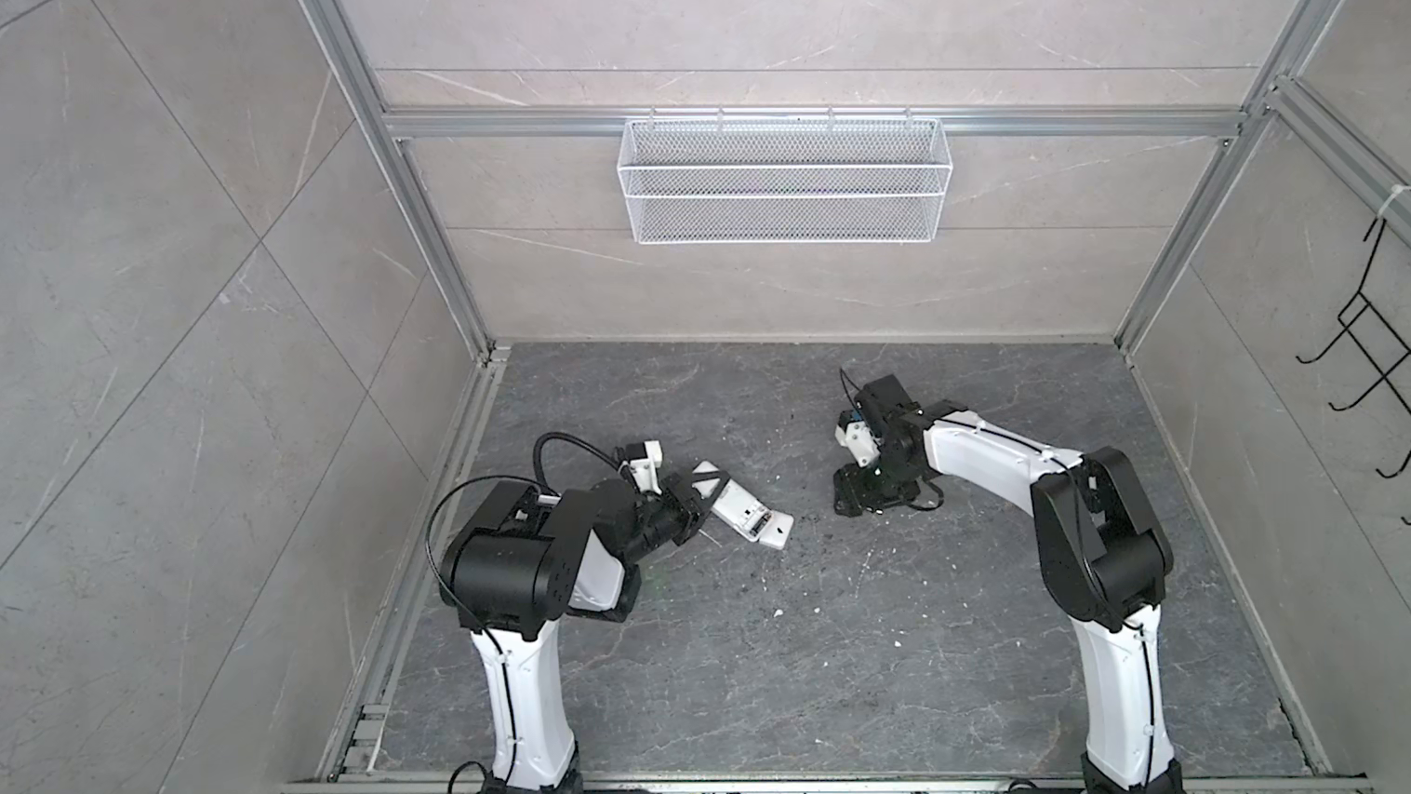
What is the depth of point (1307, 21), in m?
0.83
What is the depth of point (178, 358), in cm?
63.7
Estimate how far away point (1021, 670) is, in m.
0.87
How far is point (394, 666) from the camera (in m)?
0.88
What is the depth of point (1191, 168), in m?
1.01
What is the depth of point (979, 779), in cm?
79.7
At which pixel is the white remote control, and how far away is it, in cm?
(738, 505), 94.1 cm
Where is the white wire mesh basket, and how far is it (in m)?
(889, 187), 0.899 m
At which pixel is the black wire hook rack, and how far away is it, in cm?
(1364, 321), 78.1 cm
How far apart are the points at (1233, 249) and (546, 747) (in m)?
1.11
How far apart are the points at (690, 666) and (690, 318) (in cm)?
61.4
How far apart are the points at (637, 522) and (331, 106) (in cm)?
65.2
